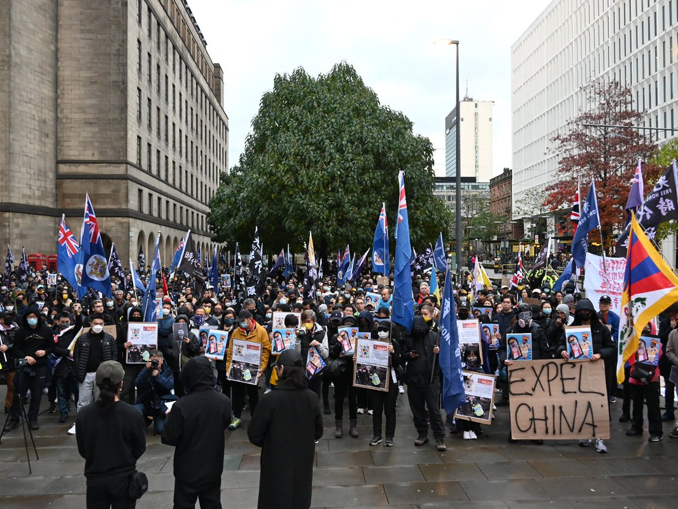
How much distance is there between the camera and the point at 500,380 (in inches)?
430

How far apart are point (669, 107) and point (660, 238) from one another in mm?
26543

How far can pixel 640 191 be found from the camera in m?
13.6

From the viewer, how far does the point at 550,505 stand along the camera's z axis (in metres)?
6.19

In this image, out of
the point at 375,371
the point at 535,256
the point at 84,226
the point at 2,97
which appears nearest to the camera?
the point at 375,371

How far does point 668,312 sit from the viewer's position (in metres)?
9.37

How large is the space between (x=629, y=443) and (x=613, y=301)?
3758 millimetres

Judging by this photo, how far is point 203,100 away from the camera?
6963 cm

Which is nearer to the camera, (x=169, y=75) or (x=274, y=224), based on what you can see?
(x=274, y=224)

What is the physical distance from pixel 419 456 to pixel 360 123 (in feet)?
89.0

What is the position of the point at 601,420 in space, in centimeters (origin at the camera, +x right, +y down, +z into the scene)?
(338, 213, 803)

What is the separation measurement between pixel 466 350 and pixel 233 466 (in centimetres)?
373

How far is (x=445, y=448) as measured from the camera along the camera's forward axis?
8007mm

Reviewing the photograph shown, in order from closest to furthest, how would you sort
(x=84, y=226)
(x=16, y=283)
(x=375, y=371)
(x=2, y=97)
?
(x=375, y=371) → (x=84, y=226) → (x=16, y=283) → (x=2, y=97)

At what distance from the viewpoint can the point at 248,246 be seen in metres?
42.3

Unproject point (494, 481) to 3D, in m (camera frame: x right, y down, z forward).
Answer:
(1.71, 2.50, 6.85)

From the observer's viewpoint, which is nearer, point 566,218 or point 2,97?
point 2,97

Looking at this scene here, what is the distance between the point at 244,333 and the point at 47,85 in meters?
35.4

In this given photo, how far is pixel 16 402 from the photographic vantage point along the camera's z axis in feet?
32.0

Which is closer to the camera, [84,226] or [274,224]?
[84,226]

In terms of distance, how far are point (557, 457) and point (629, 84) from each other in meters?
64.4

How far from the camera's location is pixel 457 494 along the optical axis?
6.51 meters

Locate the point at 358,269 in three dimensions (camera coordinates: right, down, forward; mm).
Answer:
(702, 562, 22912)
